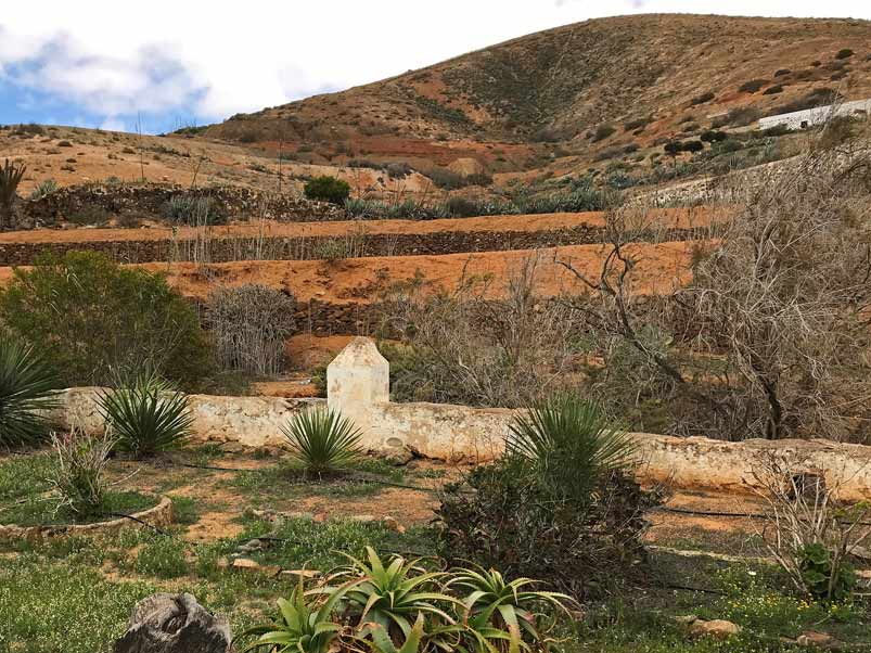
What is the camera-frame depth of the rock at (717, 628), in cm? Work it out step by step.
Opposite edges: (689, 629), (739, 629)
Physical size parallel to the image plane ≈ 29.2 cm
Size in pixels = 739 - 689 = 50 px
Focal length ≈ 790 px
Depth = focal length · physical size / size in pixels = 790 · 29.2 / 50 = 461.4 cm
